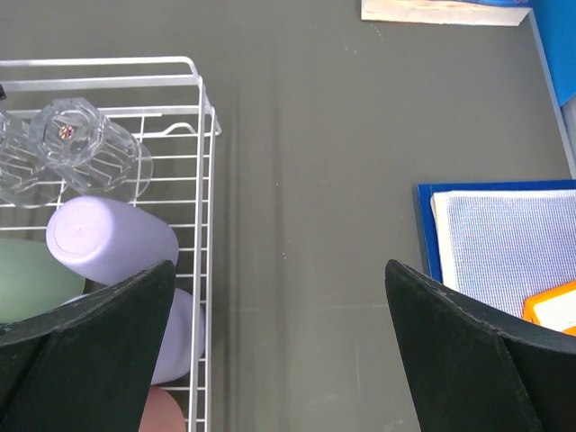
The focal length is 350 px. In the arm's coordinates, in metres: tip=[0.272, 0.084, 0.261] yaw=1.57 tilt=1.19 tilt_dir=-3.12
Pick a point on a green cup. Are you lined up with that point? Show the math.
Green cup: at (37, 283)
Where the gripper would land, going straight down: (293, 307)
Error right in the picture: about -0.213 m
Error up in the picture: about 0.011 m
Picture right, in the arm's axes = (cos(yaw), sin(yaw)) = (cos(1.57), sin(1.57)) = (0.001, 1.000)
Picture up, in the arm's axes = (-sin(yaw), cos(yaw)) = (-1.000, 0.001)
Move = error right * picture right + error up * picture up = -0.213 * (0.001, 1.000) + 0.011 * (-1.000, 0.001) = (-0.011, -0.213) m
New position = tip + move = (0.272, 0.084) + (-0.011, -0.213) = (0.261, -0.129) m
Length of the move = sqrt((-0.011)^2 + (-0.213)^2) = 0.213 m
Lined up (within 0.02 m)? 0.213 >= 0.02, so no
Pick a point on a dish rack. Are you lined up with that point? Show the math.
Dish rack: at (155, 96)
Where the gripper would land, going straight down: (293, 307)
Error right in the picture: about -0.179 m
Error up in the picture: about 0.266 m
Picture right, in the arm's axes = (cos(yaw), sin(yaw)) = (cos(1.57), sin(1.57)) = (0.001, 1.000)
Picture up, in the arm's axes = (-sin(yaw), cos(yaw)) = (-1.000, 0.001)
Move = error right * picture right + error up * picture up = -0.179 * (0.001, 1.000) + 0.266 * (-1.000, 0.001) = (-0.266, -0.179) m
New position = tip + move = (0.272, 0.084) + (-0.266, -0.179) = (0.006, -0.095) m
Length of the move = sqrt((-0.266)^2 + (-0.179)^2) = 0.321 m
Lined up (within 0.02 m)? 0.321 >= 0.02, so no
